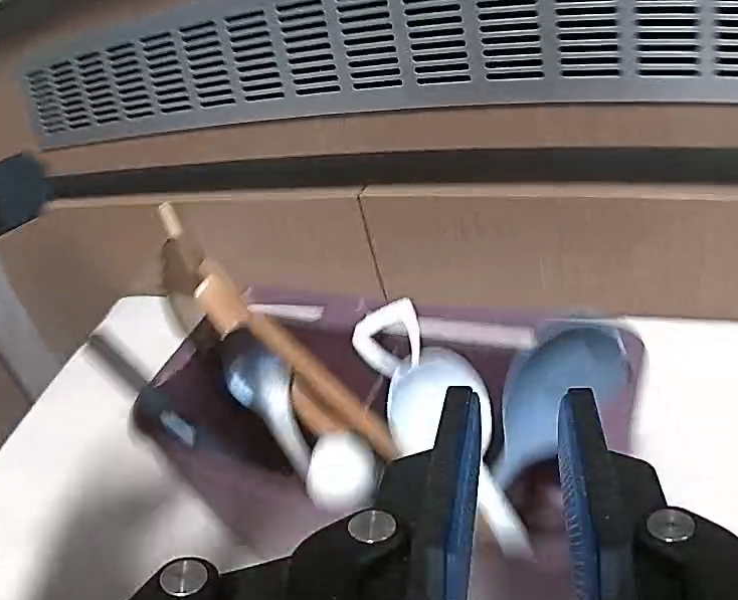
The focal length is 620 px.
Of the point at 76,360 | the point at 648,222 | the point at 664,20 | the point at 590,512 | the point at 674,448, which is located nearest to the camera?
the point at 590,512

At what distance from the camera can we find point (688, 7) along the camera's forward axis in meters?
0.23

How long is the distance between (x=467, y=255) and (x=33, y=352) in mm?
590

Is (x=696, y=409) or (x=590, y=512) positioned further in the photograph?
(x=696, y=409)

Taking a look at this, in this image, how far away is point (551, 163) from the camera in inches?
12.38

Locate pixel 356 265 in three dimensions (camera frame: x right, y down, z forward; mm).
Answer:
(-8, -22, 413)

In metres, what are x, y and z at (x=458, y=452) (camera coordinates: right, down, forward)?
(0.015, 0.026, 0.103)

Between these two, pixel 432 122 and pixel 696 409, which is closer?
pixel 696 409

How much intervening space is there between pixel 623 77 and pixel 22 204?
0.847ft

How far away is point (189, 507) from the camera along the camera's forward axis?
331mm

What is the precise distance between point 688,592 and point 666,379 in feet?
0.89

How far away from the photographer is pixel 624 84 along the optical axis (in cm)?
26.5

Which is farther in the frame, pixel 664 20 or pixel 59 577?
pixel 59 577

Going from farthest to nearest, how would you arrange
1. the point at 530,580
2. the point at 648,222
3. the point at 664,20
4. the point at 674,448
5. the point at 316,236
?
the point at 316,236, the point at 648,222, the point at 674,448, the point at 664,20, the point at 530,580

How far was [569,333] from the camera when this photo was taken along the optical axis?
0.19 metres

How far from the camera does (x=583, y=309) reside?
35.8 centimetres

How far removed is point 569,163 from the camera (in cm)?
31.0

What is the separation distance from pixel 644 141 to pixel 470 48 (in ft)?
0.33

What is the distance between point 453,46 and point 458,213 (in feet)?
0.33

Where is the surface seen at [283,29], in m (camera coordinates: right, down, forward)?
(-0.054, -0.149, 0.324)

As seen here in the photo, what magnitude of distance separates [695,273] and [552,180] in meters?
0.10

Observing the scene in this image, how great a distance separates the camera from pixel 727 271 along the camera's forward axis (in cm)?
30.2

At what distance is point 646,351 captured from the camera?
0.32m
